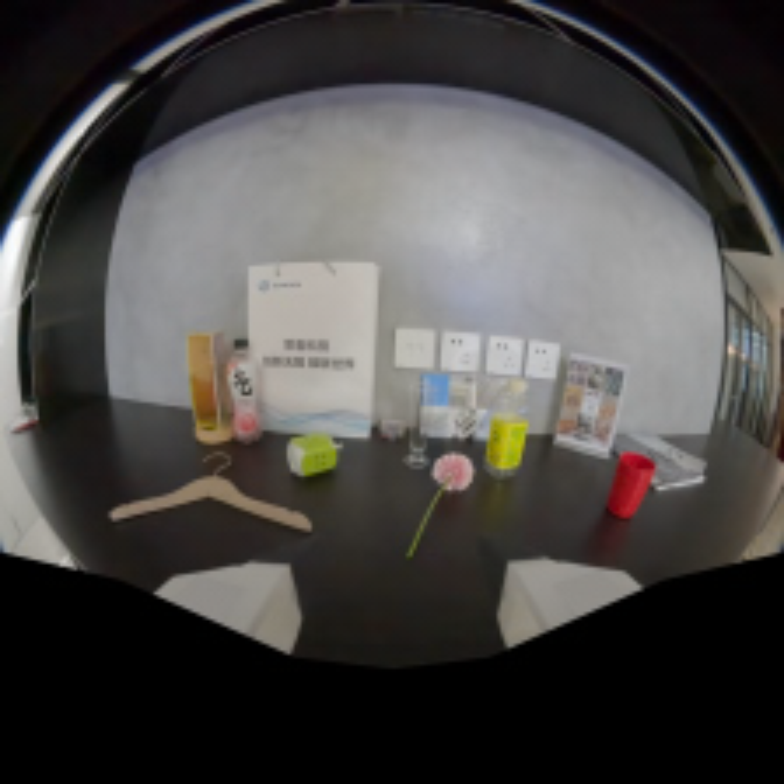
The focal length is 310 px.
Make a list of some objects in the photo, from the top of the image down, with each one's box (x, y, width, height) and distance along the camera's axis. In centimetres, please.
white paper bag: [248, 262, 134, 176]; 56.5 cm
white wall socket: [396, 329, 42, 42]; 65.9 cm
white wall socket: [441, 332, 39, 39]; 65.6 cm
white wall socket: [486, 336, 39, 38]; 65.2 cm
white wall socket: [525, 340, 35, 38]; 65.1 cm
clear drink bottle: [228, 340, 34, 104]; 55.3 cm
magazine: [553, 354, 77, 104]; 57.7 cm
magazine: [420, 371, 60, 67]; 66.7 cm
yellow labeled bottle: [483, 378, 45, 102]; 47.0 cm
green and white box: [287, 434, 56, 42]; 46.8 cm
red cup: [606, 452, 48, 66]; 33.6 cm
wooden clothes hanger: [108, 452, 204, 80]; 38.8 cm
pink flower: [434, 452, 38, 38]; 44.7 cm

